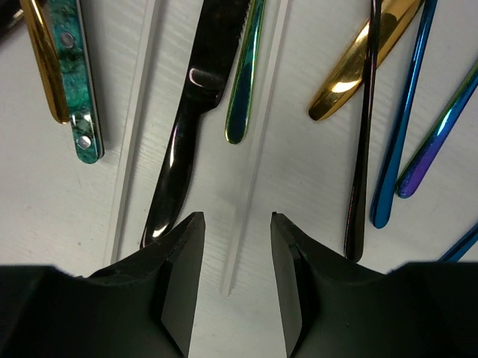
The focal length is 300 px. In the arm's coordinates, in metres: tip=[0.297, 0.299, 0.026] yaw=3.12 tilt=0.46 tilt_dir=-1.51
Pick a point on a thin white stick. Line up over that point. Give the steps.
Thin white stick: at (248, 183)
Spot straight below the gripper: (238, 200)
Error right in the picture ≈ 0.006 m
Error up in the picture ≈ 0.010 m
Picture right, in the arm's axes = (cos(yaw), sin(yaw)) = (cos(3.12), sin(3.12)) = (-1.000, 0.022)
Picture up, in the arm's axes = (-sin(yaw), cos(yaw)) = (-0.022, -1.000)
Move = error right · picture right + error up · picture up = 0.006 · (-1.000, 0.022) + 0.010 · (-0.022, -1.000) = (-0.006, -0.010) m
Goal = tip + move = (0.297, 0.299) + (-0.006, -0.010) = (0.291, 0.289) m
Distance to move = √((-0.006)² + (-0.010)²) = 0.012 m
Lined up before the move (within 0.02 m)? 0.012 < 0.02, so yes
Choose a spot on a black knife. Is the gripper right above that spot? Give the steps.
Black knife: at (222, 16)
Spot straight below the gripper: (238, 200)
Error right in the picture ≈ -0.005 m
Error up in the picture ≈ 0.092 m
Picture right, in the arm's axes = (cos(yaw), sin(yaw)) = (cos(3.12), sin(3.12)) = (-1.000, 0.022)
Picture up, in the arm's axes = (-sin(yaw), cos(yaw)) = (-0.022, -1.000)
Move = error right · picture right + error up · picture up = -0.005 · (-1.000, 0.022) + 0.092 · (-0.022, -1.000) = (0.003, -0.092) m
Goal = tip + move = (0.297, 0.299) + (0.003, -0.092) = (0.300, 0.207) m
Distance to move = √(0.003² + (-0.092)²) = 0.092 m
Lined up (within 0.02 m)? 0.092 ≥ 0.02, so no
